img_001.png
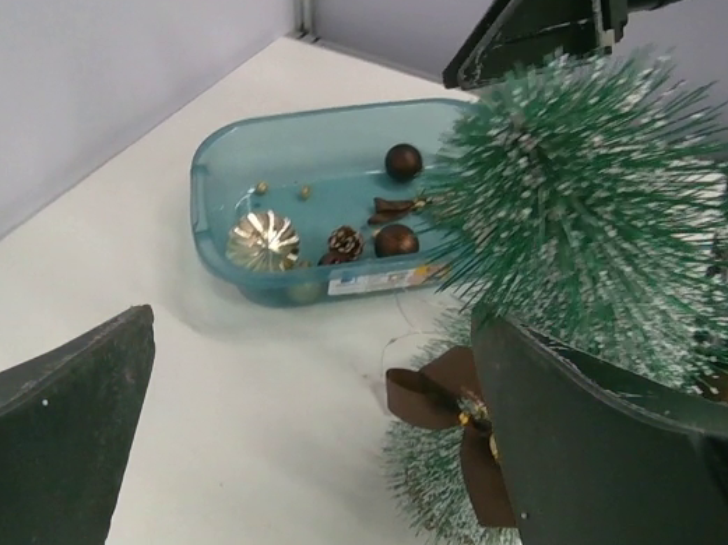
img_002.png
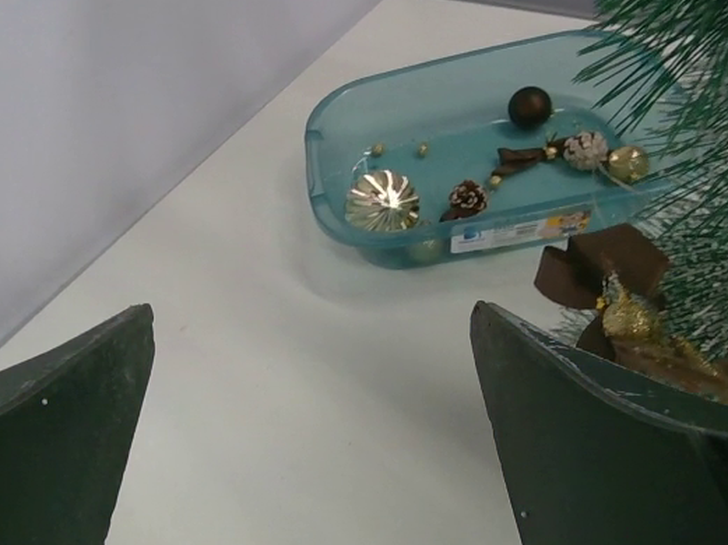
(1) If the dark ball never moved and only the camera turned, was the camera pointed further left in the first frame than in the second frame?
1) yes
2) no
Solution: 2)
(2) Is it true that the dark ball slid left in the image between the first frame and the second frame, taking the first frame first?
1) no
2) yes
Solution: 1)
